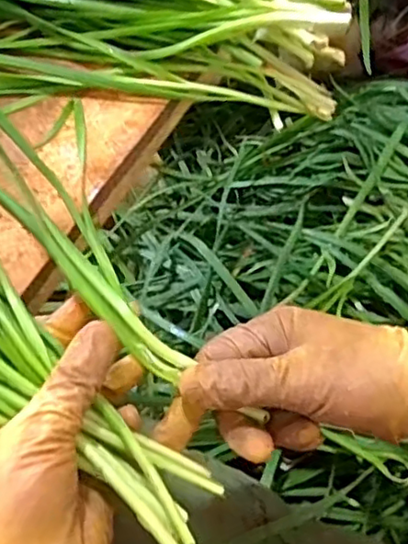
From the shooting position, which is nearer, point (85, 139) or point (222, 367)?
point (222, 367)

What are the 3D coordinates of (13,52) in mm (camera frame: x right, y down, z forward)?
(-118, -136, 370)

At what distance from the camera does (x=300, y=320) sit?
0.302 meters

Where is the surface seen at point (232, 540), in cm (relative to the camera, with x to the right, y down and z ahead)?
(1.8, 16.7, 38.9)

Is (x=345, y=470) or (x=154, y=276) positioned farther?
(x=154, y=276)

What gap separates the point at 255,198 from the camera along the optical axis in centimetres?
71.9

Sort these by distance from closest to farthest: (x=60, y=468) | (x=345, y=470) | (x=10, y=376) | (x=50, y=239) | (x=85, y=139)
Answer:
(x=60, y=468) < (x=10, y=376) < (x=50, y=239) < (x=85, y=139) < (x=345, y=470)

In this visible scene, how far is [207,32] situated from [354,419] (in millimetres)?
229

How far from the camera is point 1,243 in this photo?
328 mm

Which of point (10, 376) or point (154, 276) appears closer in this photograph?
point (10, 376)

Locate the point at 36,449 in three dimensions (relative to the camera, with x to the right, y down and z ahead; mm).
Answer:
(-69, 73, 254)

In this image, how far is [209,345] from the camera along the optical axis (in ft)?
1.021

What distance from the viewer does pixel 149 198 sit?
0.736 metres

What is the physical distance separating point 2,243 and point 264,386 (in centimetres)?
16.0

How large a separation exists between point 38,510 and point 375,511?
1.208 ft

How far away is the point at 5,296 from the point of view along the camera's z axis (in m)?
0.306

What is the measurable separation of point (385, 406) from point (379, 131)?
0.434 m

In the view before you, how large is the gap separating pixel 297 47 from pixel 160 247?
35.4 cm

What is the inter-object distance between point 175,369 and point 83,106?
168 mm

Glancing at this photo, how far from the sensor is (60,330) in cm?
31.5

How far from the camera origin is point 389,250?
571mm

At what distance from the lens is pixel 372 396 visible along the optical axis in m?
0.276

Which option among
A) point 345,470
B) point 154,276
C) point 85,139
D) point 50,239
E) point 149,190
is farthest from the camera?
point 149,190
